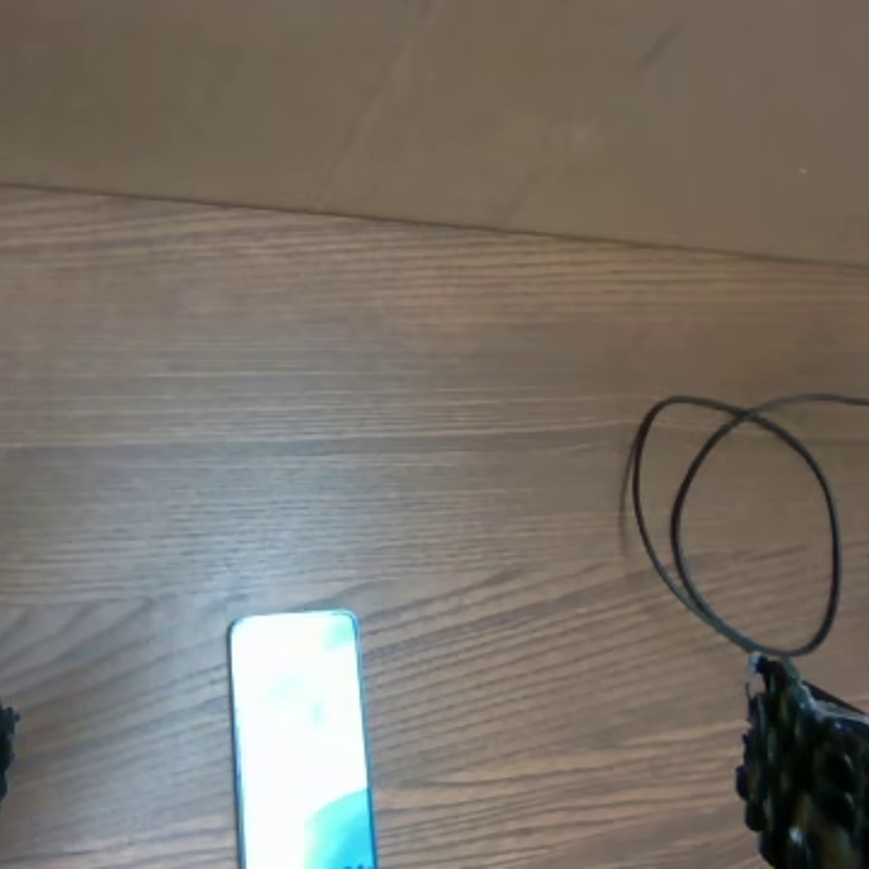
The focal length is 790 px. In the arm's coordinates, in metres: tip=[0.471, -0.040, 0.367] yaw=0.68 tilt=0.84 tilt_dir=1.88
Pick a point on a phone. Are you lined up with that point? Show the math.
Phone: at (298, 686)
Where the gripper would land, going straight down: (122, 689)
Gap right in the image ~ 0.096 m
Gap up in the image ~ 0.003 m
Image right, in the arm's axes = (cos(yaw), sin(yaw)) = (cos(0.68), sin(0.68)) = (0.778, 0.629)
Image up, in the arm's axes = (-sin(yaw), cos(yaw)) = (-0.629, 0.778)
Move = gap right * image right + gap up * image up = 0.096 * (0.778, 0.629) + 0.003 * (-0.629, 0.778) = (0.073, 0.063) m
Target = tip + move = (0.471, -0.040) + (0.073, 0.063) = (0.544, 0.023) m
Length of the move = sqrt(0.073**2 + 0.063**2) = 0.096 m
Lined up (within 0.02 m)? 0.096 >= 0.02, so no
